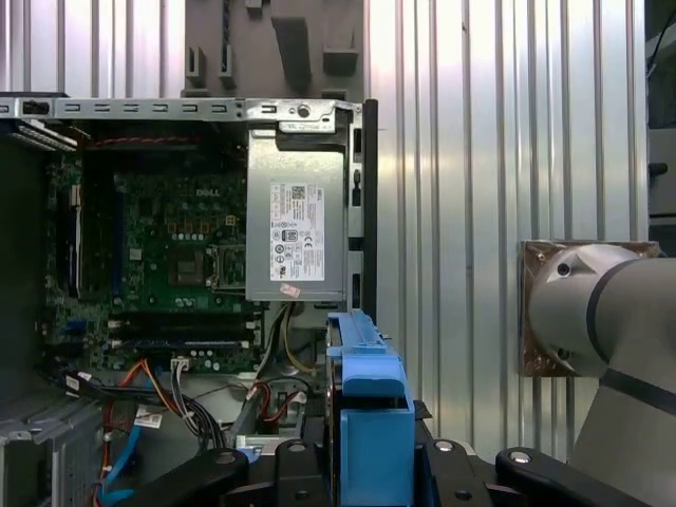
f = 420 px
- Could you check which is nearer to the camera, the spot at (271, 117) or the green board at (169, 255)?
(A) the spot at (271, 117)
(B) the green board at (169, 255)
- (A)
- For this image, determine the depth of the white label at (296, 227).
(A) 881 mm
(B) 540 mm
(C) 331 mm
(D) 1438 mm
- (C)
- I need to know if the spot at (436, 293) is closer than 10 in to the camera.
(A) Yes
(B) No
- (B)
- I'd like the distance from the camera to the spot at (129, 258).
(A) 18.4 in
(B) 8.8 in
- (A)
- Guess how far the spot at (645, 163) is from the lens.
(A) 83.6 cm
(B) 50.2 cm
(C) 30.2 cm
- (B)
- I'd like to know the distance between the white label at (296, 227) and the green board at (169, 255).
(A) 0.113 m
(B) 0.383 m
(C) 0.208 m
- (C)
